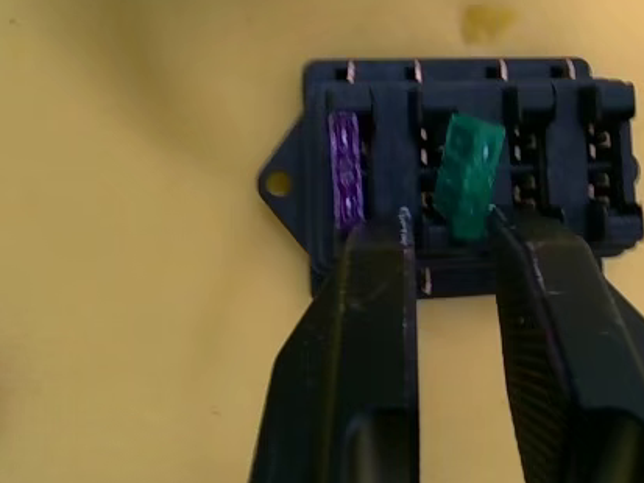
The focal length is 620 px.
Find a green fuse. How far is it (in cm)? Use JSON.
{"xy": [474, 141], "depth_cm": 10.8}
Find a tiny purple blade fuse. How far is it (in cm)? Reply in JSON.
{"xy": [342, 123], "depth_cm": 11.6}
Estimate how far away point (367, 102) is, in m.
0.117
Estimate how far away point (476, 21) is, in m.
0.145
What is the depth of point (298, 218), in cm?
12.9
